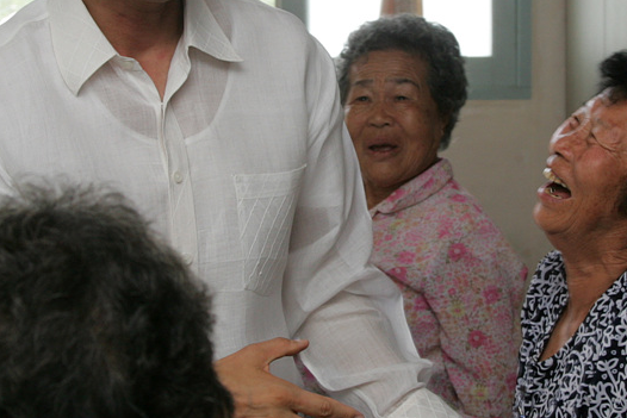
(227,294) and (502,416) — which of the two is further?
(502,416)

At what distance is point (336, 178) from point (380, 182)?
0.95 metres

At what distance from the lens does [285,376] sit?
1.67 meters

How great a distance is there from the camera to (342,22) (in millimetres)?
4176

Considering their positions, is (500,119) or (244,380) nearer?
(244,380)

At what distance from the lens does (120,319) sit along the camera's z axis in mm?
810

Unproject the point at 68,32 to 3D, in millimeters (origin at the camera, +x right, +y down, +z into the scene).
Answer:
(-305, -220, 1514)

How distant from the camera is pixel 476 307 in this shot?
2.25 meters

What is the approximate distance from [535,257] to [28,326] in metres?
3.47

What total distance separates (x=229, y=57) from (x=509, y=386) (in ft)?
3.21

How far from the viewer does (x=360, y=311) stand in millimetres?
1669

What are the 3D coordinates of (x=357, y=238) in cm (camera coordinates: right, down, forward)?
(6, 4, 171)

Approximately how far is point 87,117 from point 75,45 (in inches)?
3.7

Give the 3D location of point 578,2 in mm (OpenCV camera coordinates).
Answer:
(885, -688, 3969)

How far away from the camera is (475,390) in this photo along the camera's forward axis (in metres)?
2.24

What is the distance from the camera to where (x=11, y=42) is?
1518 mm

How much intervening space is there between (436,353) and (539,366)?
582 millimetres

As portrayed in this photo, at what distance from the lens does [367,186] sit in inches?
104

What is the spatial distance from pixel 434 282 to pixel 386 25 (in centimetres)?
76

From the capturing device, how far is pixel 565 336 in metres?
1.73

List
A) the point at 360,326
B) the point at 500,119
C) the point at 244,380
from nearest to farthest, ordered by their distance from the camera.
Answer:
1. the point at 244,380
2. the point at 360,326
3. the point at 500,119

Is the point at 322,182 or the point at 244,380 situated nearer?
the point at 244,380

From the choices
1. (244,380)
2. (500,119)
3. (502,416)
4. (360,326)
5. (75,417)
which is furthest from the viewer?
(500,119)
